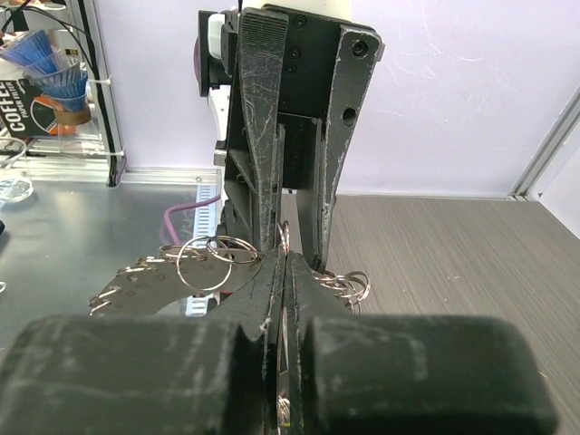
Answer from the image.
- Let me know the depth of the point at (485, 310). (Unit: metres) Answer in JSON.
- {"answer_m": 0.592}
- Checking: how far is the point at (38, 61) from my camera right now (metres)? Answer in JSON.
- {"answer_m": 0.641}
- Depth to the point at (135, 204), please. (Unit: metres) Answer in JSON.
- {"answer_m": 0.677}
- Report the depth value at the point at (122, 94). (Unit: metres) Answer in JSON.
- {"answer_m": 0.654}
- Of the point at (8, 260) and the point at (23, 89), which lies nearer to the camera? Answer in JSON.
- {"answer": "point at (8, 260)"}
- Quick one: depth of the point at (419, 111) (metres)? Answer in JSON.
- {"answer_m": 0.770}
